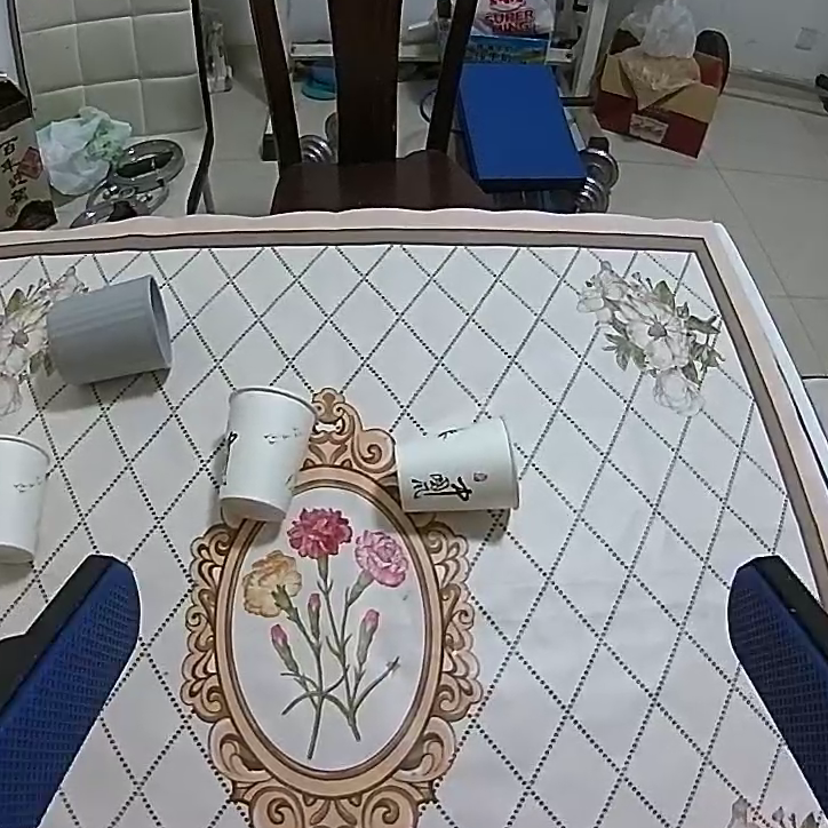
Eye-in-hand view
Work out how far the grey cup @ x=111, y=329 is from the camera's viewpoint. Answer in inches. 20.2 in
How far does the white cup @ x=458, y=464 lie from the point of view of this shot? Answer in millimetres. 496 mm
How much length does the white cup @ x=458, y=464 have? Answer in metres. 0.086 m
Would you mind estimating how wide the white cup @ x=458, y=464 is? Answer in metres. 0.061 m
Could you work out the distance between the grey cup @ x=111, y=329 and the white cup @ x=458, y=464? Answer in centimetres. 28.7 cm
